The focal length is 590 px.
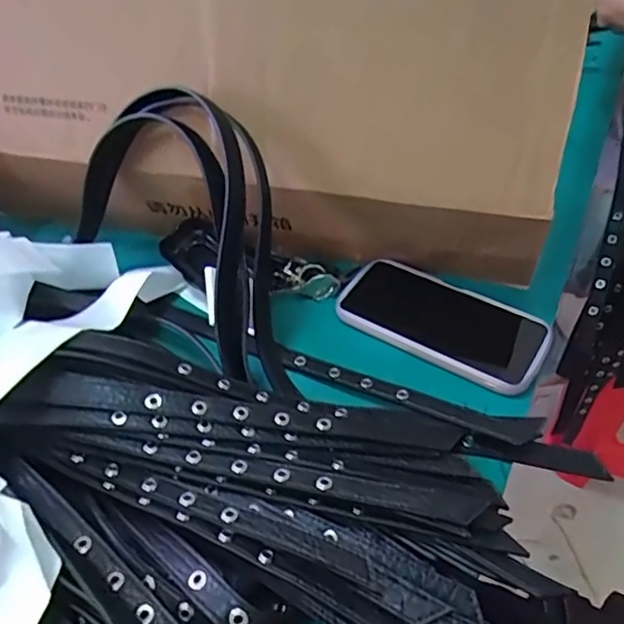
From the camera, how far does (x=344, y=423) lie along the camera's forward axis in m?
0.417

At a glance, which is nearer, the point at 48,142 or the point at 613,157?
the point at 48,142

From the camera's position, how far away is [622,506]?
1.125 metres

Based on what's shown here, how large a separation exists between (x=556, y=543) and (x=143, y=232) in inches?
37.32

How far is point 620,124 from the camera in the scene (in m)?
0.966

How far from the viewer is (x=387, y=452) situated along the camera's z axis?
15.96 inches

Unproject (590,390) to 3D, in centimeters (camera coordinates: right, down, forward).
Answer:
(42.0, 11.8, 89.4)

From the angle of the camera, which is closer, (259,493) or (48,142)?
(259,493)

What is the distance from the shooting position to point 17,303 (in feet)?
1.452

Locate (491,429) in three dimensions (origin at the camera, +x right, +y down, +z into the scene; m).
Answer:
(0.127, 0.083, 0.420)

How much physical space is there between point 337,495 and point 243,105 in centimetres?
31.3

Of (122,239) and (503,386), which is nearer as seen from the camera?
(503,386)

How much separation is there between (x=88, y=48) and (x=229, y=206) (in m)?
0.196

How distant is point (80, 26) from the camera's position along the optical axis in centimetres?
49.2

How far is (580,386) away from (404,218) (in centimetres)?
55.8

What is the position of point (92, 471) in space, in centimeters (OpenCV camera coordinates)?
(-14.7, 10.7, 39.7)

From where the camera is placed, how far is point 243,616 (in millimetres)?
312

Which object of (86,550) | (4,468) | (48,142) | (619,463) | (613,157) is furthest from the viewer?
(619,463)

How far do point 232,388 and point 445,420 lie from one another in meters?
0.156

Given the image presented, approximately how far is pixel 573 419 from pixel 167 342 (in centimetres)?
71.6

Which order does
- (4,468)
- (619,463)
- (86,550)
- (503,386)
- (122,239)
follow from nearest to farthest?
(86,550) → (4,468) → (503,386) → (122,239) → (619,463)

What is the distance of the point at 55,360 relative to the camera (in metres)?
0.414

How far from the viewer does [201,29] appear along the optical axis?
0.466 meters
